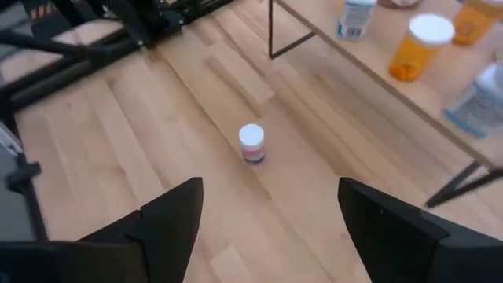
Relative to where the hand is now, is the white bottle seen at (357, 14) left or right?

From what I can see, right.

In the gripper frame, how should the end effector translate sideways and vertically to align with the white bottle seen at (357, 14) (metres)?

Go 0.128 metres right and 0.096 metres up.

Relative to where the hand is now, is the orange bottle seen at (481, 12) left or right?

From what I can see, right.

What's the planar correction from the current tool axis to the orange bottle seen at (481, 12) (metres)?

You'd move 0.265 metres right and 0.095 metres up.

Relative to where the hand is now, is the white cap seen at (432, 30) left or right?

From what I can see, right.

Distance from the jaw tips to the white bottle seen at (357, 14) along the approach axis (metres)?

Around 0.268 metres forward.

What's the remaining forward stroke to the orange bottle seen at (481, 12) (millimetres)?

Roughly 242 millimetres.

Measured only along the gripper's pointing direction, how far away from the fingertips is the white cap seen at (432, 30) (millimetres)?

Still 200 millimetres.

